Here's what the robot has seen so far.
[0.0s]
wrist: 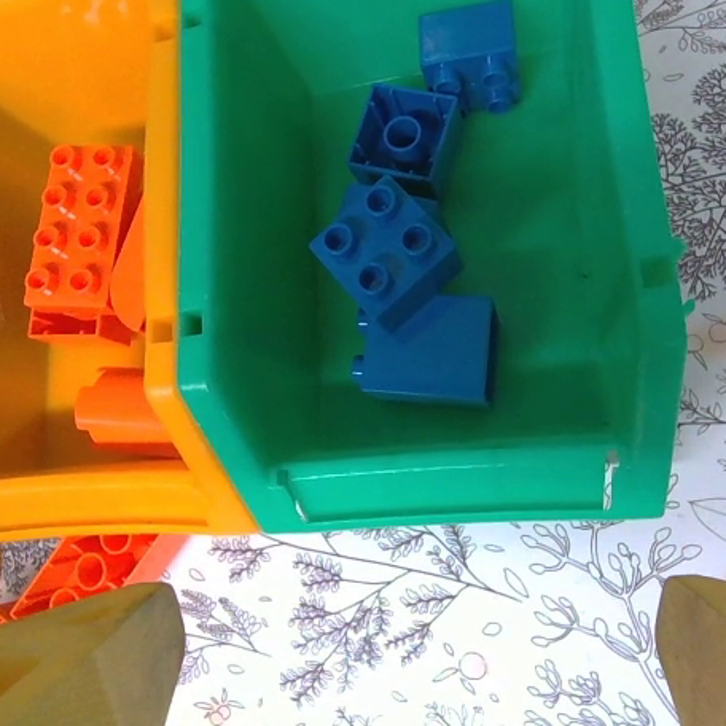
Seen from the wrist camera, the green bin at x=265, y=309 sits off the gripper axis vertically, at 0.011 m up.
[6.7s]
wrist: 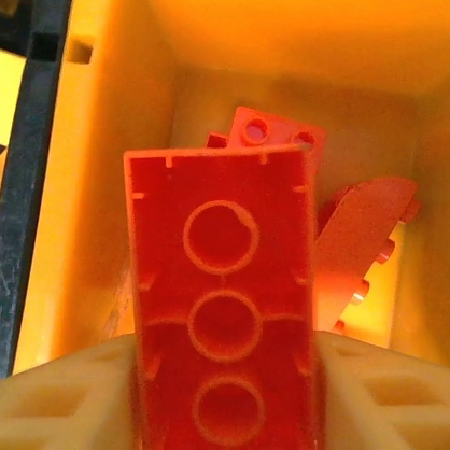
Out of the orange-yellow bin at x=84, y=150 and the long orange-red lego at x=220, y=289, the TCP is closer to the long orange-red lego.
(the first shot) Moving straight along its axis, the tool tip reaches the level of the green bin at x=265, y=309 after 0.104 m.
